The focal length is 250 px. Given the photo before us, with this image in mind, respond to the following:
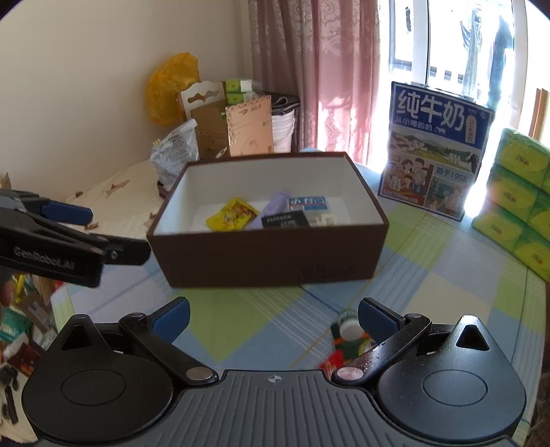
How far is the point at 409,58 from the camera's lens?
3.587ft

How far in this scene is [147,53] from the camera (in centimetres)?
122.9

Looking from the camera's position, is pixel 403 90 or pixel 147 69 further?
pixel 147 69

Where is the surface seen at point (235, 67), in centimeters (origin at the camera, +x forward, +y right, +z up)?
(174.7, -30.4, 136.7)

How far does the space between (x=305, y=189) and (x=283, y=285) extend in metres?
0.253

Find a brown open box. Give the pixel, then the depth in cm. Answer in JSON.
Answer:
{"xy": [268, 258], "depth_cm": 36.3}

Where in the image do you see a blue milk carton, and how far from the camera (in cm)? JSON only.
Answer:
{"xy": [433, 151], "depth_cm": 44.2}

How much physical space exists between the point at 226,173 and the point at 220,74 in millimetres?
1638

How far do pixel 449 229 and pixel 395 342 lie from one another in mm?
544

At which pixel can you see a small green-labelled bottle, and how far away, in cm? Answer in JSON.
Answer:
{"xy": [349, 328], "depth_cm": 30.4}

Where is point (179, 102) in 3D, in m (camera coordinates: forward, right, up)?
(1.313, -0.557, 0.798)

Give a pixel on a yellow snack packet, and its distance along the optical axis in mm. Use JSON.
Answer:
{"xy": [232, 215], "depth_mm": 532}

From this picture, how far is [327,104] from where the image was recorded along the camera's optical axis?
1.540 m

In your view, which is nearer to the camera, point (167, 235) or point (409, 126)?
point (167, 235)

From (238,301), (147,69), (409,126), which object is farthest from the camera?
(147,69)

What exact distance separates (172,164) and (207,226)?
2.752 ft

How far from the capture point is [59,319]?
0.336m

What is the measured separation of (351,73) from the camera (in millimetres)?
1309

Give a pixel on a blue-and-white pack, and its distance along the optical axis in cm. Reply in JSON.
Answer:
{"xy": [308, 203], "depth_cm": 52.2}

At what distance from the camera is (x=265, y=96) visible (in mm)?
1342

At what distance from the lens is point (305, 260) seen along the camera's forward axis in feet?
1.207

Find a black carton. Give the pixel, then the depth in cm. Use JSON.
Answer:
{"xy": [284, 219], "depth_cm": 46.3}

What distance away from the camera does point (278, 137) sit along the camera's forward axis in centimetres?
157.5
